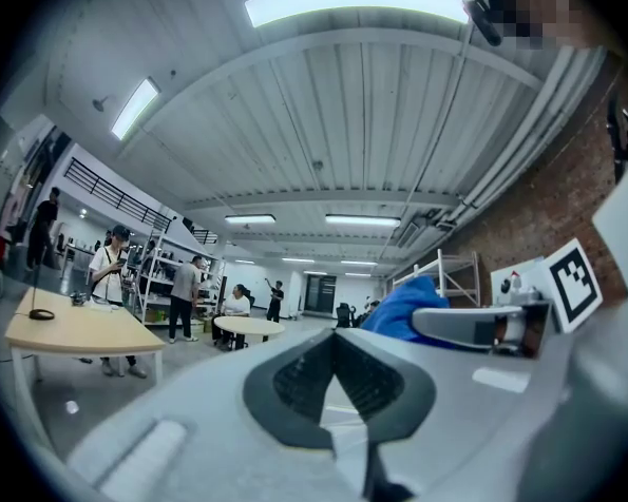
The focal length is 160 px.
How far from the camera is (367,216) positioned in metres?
2.29

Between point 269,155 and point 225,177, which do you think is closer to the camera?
point 269,155

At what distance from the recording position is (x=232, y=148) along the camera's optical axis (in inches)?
66.86

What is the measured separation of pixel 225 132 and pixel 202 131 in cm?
32.2

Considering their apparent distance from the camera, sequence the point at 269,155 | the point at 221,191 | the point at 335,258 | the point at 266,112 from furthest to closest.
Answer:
the point at 335,258 → the point at 221,191 → the point at 269,155 → the point at 266,112

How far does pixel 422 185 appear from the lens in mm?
1820

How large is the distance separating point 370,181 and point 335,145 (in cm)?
76.1

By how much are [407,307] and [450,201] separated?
261.7 centimetres

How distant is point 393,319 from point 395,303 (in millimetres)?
18

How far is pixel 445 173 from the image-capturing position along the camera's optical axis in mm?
1506

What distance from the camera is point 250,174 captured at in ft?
7.15

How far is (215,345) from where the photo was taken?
2534mm

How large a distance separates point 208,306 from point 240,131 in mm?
3944

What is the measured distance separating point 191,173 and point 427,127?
11.021 feet

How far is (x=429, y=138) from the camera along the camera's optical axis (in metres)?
1.17

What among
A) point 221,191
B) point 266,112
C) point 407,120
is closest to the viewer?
point 407,120

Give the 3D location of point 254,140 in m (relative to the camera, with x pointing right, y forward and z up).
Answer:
(-0.709, 1.584, 1.290)

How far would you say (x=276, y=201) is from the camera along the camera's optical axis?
2.52 metres

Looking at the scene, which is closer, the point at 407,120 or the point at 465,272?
the point at 407,120

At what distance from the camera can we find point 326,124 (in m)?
1.32

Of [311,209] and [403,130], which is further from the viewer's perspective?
[311,209]

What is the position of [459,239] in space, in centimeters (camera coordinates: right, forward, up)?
(243.5, 203.9, 18.6)

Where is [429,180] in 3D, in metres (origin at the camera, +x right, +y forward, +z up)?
(1.538, 1.713, 0.955)
